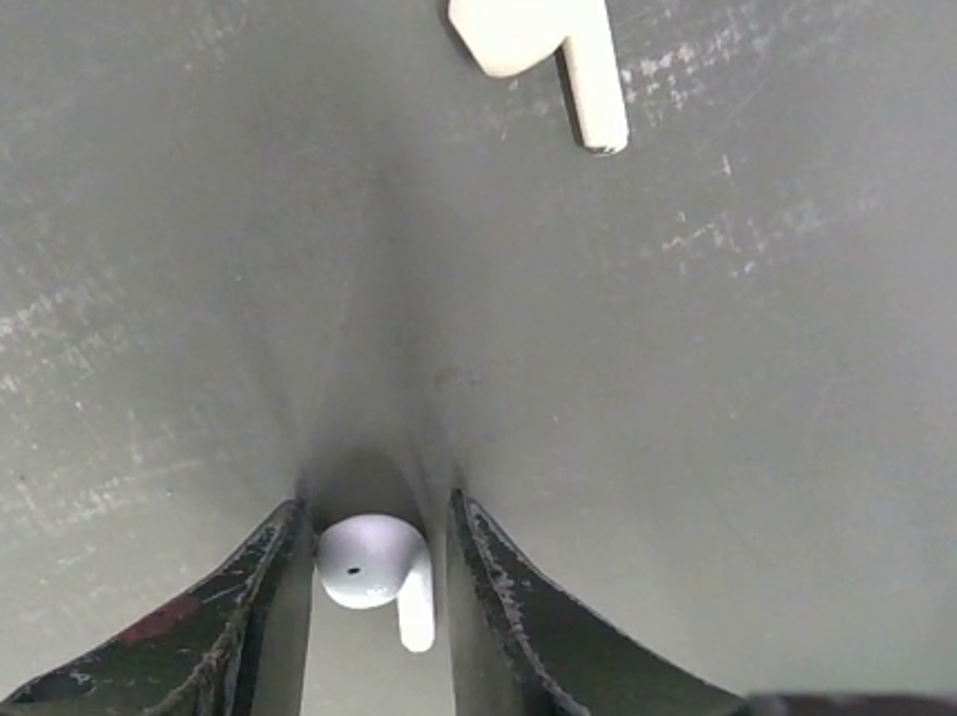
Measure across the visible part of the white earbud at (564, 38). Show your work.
Real size ~ 1.7 cm
Opposite edges: (491, 75), (607, 17)
Apparent size = sqrt((607 - 491)**2 + (75 - 17)**2) = 130 px
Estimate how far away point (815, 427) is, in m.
0.144
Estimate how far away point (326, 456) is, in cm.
14.5
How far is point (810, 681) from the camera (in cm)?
16.9
